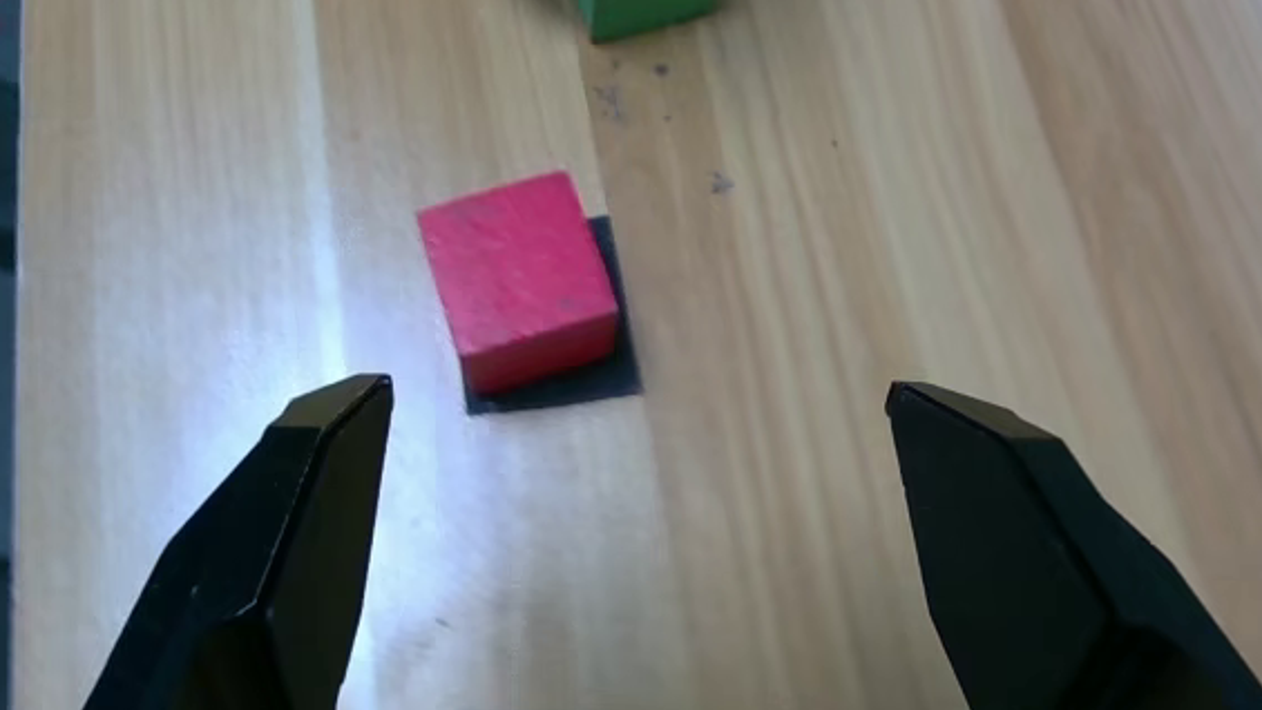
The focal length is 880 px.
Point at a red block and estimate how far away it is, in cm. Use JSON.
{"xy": [526, 293], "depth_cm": 21.9}
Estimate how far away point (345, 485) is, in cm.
10.5
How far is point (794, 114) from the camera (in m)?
0.28
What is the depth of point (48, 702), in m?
0.22
